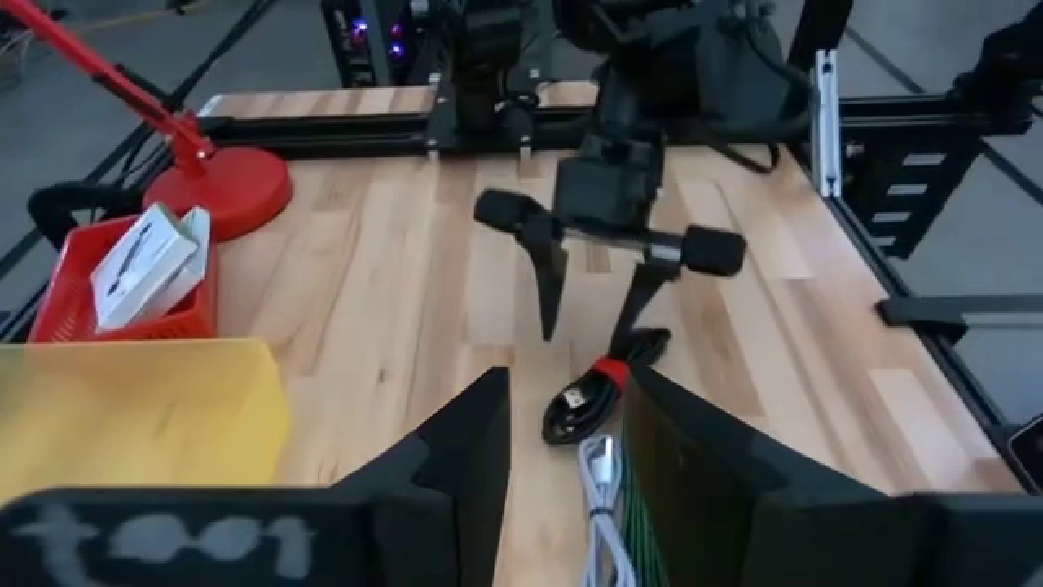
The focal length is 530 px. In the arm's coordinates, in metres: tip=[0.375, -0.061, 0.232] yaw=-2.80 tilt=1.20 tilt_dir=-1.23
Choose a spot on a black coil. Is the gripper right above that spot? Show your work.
Black coil: at (597, 392)
Where the gripper would land: below the picture
Offset right in the picture ~ 0.037 m
Offset up in the picture ~ 0.163 m
Picture right, in the arm's axes = (cos(yaw), sin(yaw)) = (cos(-2.80), sin(-2.80)) = (-0.942, -0.335)
Picture up, in the arm's axes = (-sin(yaw), cos(yaw)) = (0.335, -0.942)
Move = offset right * picture right + offset up * picture up = 0.037 * (-0.942, -0.335) + 0.163 * (0.335, -0.942) = (0.020, -0.166) m
New position = tip + move = (0.375, -0.061) + (0.020, -0.166) = (0.395, -0.227) m
Length of the move = sqrt(0.020**2 + (-0.166)**2) = 0.167 m
Lined up (within 0.02 m)? 0.167 >= 0.02, so no
